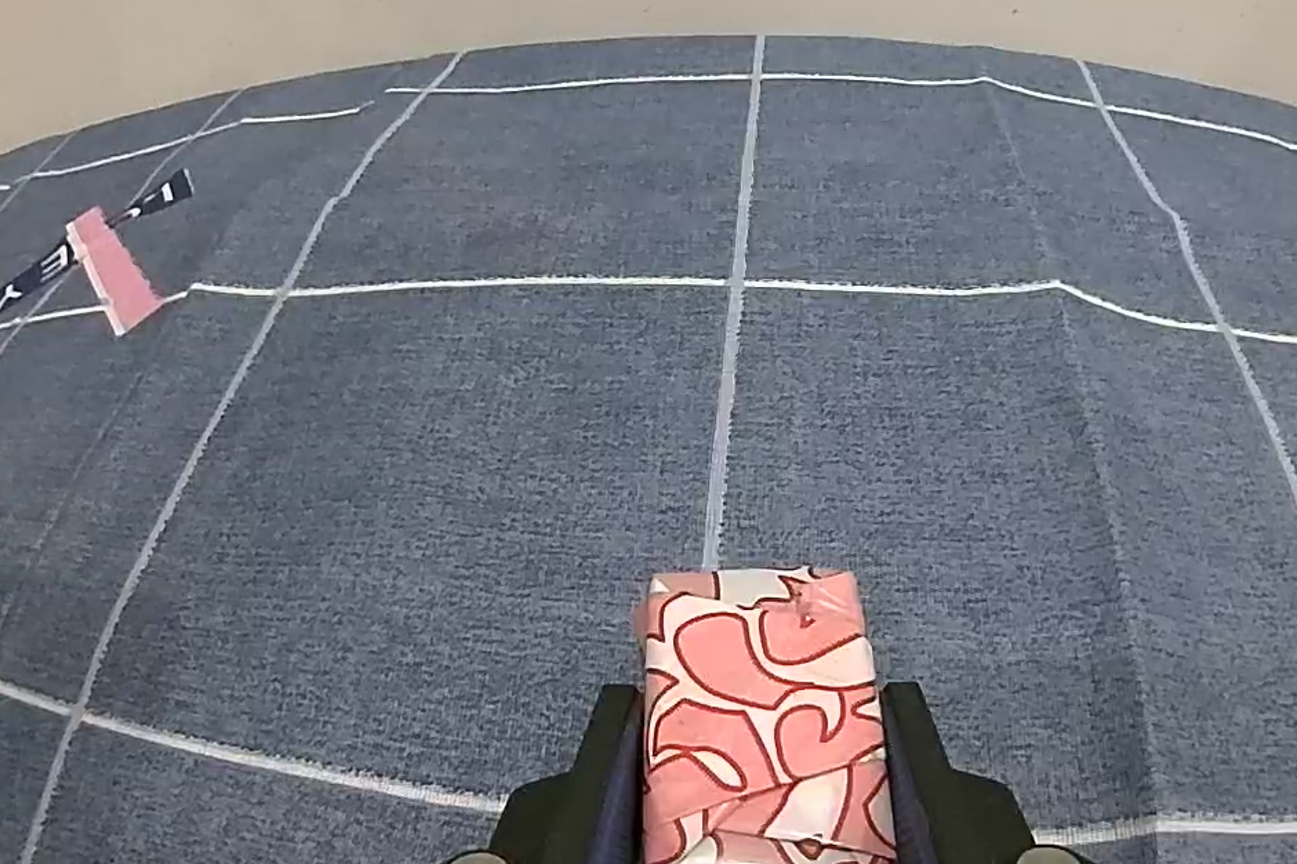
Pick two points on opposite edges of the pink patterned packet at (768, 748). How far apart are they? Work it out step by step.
Physical size ≈ 2.9 cm
Edges: (645, 754), (882, 743)
Size in the image = √((882 − 645)² + (754 − 743)²) = 237 px
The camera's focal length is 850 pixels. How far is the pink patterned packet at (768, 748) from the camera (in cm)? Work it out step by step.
Distance = focal length × physical size ÷ size in the image = 850 × 2.9 ÷ 237 = 10.4 cm
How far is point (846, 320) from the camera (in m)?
0.187
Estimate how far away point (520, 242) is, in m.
0.211
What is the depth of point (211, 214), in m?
0.236
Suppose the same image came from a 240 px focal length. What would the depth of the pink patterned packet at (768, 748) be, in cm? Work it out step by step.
Distance = focal length × physical size ÷ size in the image = 240 × 2.9 ÷ 237 = 2.9 cm
